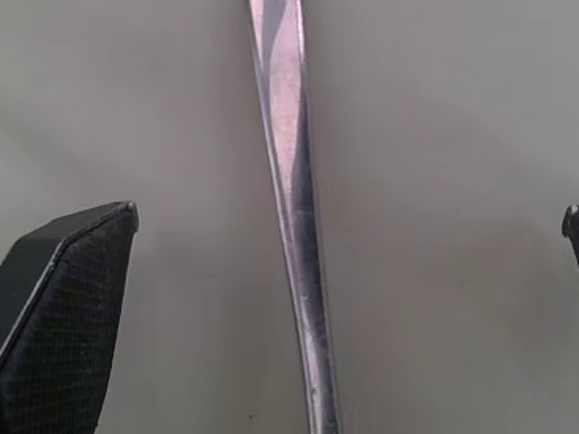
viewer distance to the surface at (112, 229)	4 inches
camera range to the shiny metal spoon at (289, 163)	4 inches
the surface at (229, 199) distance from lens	4 inches
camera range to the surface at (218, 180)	4 inches
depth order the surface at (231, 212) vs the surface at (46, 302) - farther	the surface at (231, 212)
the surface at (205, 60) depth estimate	5 inches
